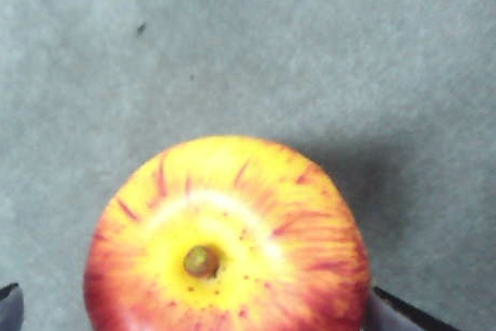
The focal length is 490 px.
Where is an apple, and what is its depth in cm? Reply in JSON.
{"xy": [225, 278], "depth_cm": 10.3}
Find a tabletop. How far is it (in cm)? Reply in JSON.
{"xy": [4, 106], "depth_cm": 18.0}
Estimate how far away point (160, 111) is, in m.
0.173
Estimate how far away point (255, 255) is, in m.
0.102
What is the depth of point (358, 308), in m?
0.104
